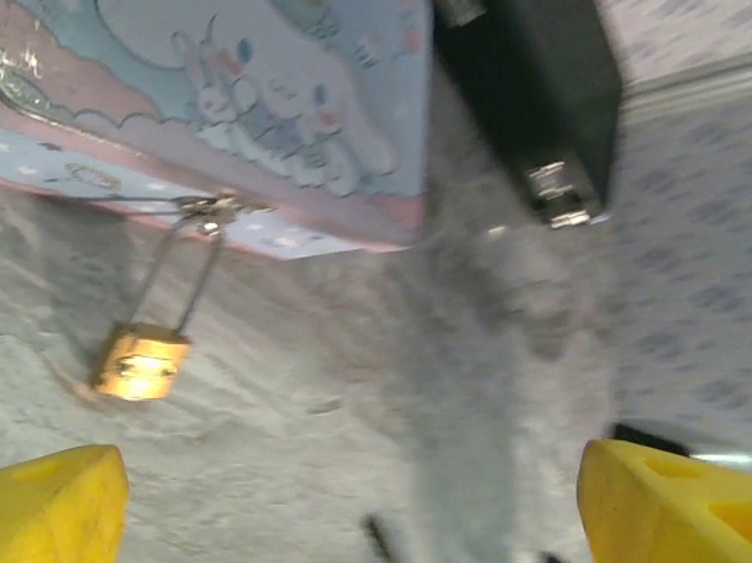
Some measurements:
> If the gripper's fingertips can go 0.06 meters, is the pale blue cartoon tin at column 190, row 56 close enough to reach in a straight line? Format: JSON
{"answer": false}
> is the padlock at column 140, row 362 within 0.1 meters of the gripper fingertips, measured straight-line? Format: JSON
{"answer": false}
